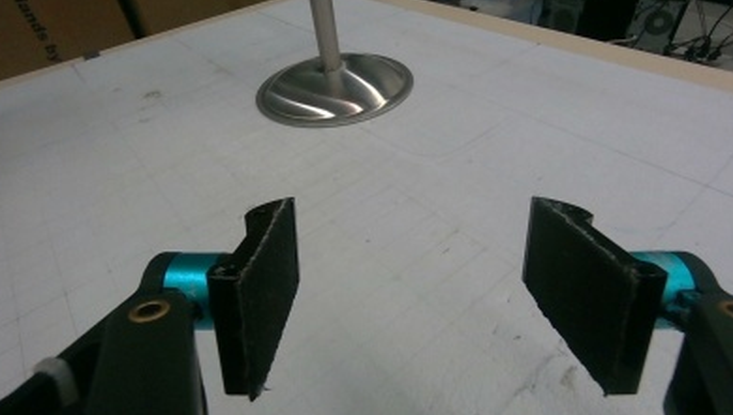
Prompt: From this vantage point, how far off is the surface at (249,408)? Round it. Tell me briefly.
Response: The depth at the surface at (249,408) is 17 cm.

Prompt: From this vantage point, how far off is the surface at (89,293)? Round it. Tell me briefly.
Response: The depth at the surface at (89,293) is 23 cm.

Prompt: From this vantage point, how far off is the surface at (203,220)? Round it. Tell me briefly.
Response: The depth at the surface at (203,220) is 27 cm.

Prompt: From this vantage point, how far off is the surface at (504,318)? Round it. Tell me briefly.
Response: The depth at the surface at (504,318) is 19 cm.

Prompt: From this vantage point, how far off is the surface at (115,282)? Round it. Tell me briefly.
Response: The depth at the surface at (115,282) is 23 cm.

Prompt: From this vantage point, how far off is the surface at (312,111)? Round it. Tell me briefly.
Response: The depth at the surface at (312,111) is 35 cm.

